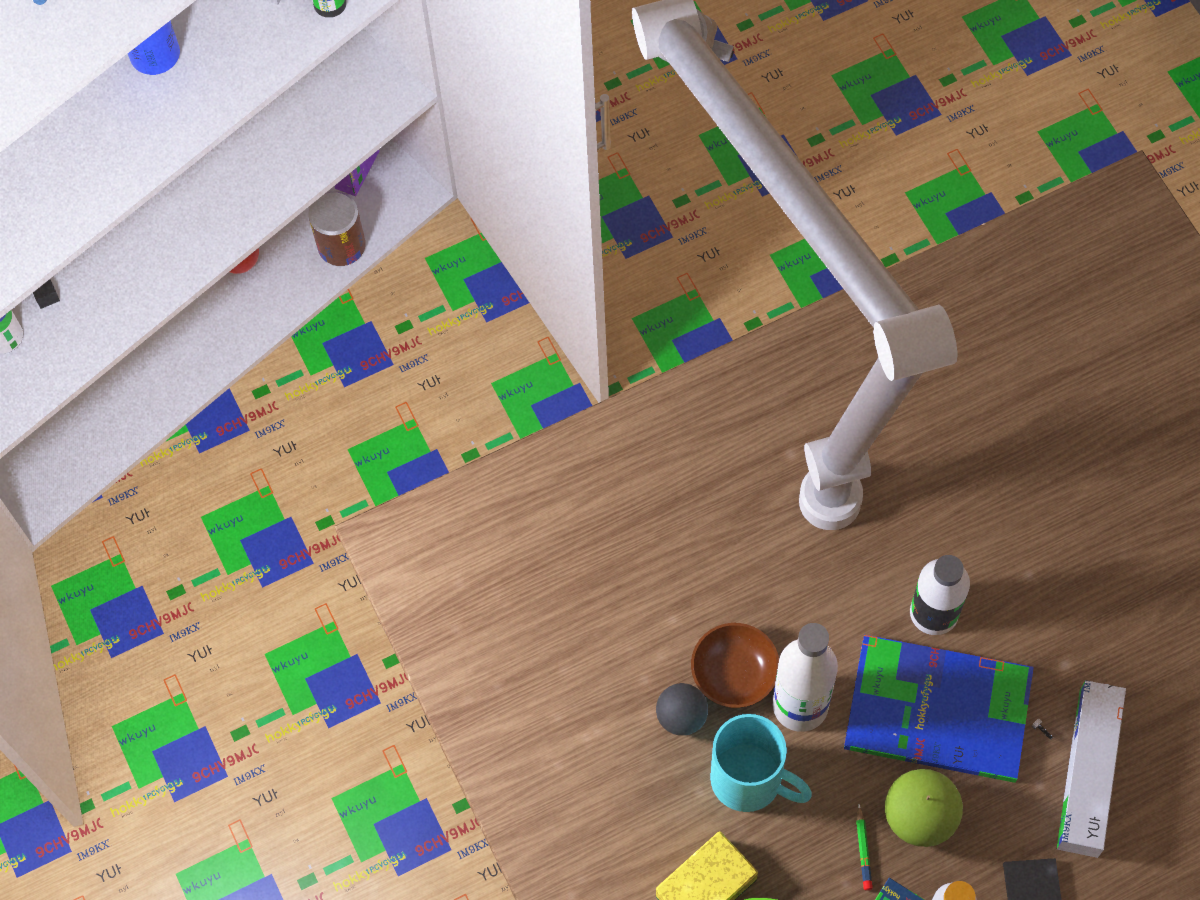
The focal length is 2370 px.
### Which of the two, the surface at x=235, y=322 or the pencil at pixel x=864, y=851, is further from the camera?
It would be the surface at x=235, y=322.

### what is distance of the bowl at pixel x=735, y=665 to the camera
The depth is 8.4 ft.

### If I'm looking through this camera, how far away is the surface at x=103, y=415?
Around 11.6 ft.

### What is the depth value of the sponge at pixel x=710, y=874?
The camera is 8.0 ft from the sponge at pixel x=710, y=874.

